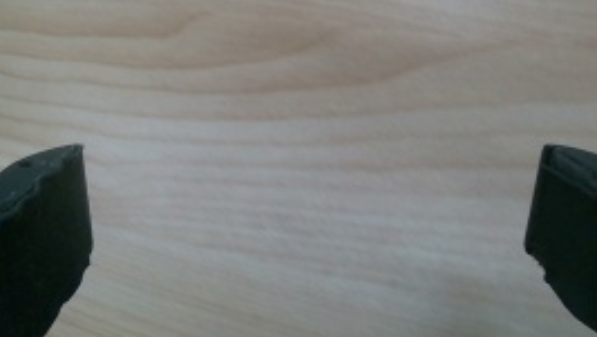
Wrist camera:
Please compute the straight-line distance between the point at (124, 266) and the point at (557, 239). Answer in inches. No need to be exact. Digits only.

4

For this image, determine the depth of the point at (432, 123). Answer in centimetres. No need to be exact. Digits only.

15

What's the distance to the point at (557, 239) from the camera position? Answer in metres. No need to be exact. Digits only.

0.09

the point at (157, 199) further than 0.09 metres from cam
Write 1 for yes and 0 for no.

1

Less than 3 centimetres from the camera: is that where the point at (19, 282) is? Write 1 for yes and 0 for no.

0

